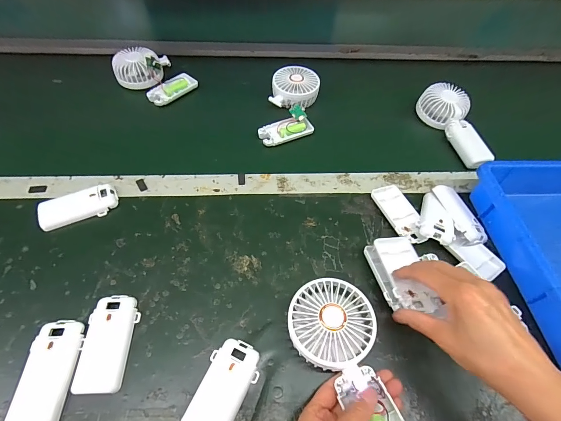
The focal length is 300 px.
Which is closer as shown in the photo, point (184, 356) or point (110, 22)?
point (184, 356)

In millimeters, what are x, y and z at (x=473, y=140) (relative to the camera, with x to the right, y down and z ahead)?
(343, -124, 535)

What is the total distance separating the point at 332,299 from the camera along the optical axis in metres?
0.318

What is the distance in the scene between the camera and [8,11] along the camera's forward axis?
1030 millimetres

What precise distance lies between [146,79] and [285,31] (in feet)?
2.395

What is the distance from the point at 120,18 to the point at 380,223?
45.88 inches

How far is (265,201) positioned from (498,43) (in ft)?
4.971

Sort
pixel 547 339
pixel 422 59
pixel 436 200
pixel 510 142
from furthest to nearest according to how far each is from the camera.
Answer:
pixel 510 142
pixel 422 59
pixel 436 200
pixel 547 339

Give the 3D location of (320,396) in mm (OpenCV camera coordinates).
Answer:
(37, 173, 280)

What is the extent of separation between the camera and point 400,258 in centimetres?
35.5

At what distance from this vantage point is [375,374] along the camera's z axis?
28.8 centimetres

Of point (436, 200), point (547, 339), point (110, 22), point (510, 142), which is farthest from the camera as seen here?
point (110, 22)

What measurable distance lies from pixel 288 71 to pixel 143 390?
54.5cm

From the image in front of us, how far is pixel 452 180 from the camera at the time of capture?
0.475 m

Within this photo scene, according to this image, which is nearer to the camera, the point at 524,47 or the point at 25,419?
the point at 25,419

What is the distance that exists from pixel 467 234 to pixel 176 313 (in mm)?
377

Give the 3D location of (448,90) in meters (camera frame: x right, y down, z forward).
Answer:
(0.320, -0.229, 0.572)

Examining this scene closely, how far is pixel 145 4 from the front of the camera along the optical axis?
1007 mm

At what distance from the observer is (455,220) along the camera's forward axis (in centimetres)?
40.7

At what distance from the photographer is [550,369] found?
0.741ft

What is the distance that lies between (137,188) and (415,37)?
152.4cm

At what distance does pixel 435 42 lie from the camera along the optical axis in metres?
1.409

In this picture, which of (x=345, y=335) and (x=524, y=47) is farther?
(x=524, y=47)
